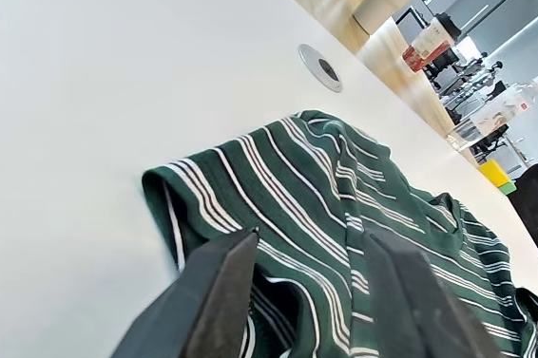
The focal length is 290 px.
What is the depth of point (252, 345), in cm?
10.4
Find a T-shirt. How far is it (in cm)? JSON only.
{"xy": [307, 179], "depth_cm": 17.2}
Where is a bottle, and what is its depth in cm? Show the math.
Position in the image: (518, 97)
Edge pixels: (490, 100), (505, 122)
Apparent size = sqrt((505 - 490)^2 + (122 - 100)^2) = 27 px
Actual size: about 5.6 cm
Depth = focal length * actual size / apparent size = 290 * 5.6 / 27 = 60.1 cm
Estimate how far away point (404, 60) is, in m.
0.704
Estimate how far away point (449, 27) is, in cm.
63.8
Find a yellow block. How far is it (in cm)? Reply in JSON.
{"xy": [497, 173], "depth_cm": 64.5}
